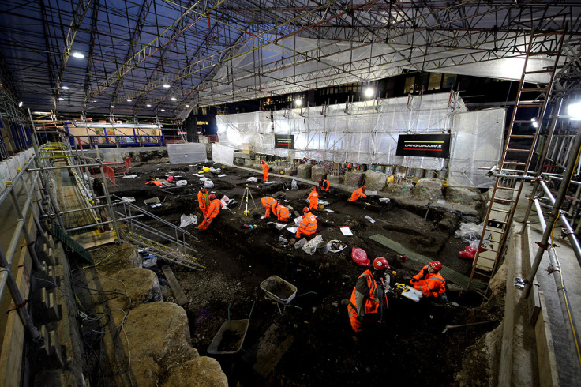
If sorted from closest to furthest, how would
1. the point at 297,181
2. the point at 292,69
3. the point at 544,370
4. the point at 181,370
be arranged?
the point at 544,370 < the point at 181,370 < the point at 297,181 < the point at 292,69

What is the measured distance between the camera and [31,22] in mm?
12672

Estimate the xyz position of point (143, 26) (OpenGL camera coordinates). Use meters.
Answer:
(-11.40, 12.92, -16.66)

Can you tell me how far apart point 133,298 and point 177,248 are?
11.4ft

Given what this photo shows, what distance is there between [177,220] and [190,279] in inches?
175

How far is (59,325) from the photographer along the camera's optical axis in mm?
2455

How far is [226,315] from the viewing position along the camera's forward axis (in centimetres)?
495

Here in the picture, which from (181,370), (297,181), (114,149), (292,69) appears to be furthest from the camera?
(114,149)

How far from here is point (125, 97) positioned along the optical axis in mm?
24859

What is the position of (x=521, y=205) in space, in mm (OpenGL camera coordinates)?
(7528, -399, -7016)

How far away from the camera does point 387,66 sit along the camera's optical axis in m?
15.0

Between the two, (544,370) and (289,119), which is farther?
(289,119)

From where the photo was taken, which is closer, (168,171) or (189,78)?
(168,171)

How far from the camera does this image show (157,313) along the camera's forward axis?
11.1 feet

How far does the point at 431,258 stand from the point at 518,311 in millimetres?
4291

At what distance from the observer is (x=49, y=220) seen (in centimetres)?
457

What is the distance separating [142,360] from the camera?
2.75m

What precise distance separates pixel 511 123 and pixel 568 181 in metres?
3.26

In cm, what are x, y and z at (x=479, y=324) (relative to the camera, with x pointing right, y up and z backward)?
(326, -225, -371)

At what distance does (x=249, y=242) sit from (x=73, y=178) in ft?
35.5

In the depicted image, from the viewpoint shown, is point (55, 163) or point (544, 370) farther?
point (55, 163)

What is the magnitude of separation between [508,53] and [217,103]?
30.0m

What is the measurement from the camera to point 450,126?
11.1 m
